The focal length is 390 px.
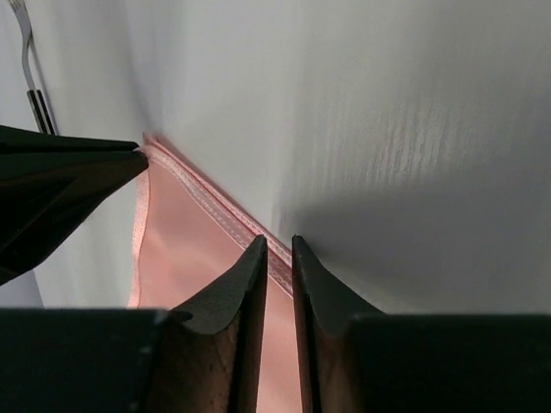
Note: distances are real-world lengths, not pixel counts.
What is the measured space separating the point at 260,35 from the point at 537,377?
0.13 m

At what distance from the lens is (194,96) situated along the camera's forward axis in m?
0.17

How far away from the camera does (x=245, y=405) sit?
0.08 meters

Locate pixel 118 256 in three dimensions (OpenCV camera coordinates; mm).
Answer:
(-125, 40, 311)

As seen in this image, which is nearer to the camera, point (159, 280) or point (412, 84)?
point (412, 84)

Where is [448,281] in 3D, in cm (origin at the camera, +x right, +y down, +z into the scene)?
(5.1, 2.2, 11.3)

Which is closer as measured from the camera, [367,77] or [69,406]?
[69,406]

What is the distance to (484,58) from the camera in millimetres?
88

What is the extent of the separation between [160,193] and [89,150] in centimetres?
4.5

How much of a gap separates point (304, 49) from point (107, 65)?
0.15 meters

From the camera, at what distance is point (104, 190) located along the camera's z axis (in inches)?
7.78

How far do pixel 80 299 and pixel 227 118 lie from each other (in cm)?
36.7

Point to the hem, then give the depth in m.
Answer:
(216, 206), 0.181 m

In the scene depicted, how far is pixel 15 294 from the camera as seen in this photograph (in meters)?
0.64

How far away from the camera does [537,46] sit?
8.1 centimetres

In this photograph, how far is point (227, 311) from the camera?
7.7 cm

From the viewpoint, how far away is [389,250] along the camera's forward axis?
0.12 m
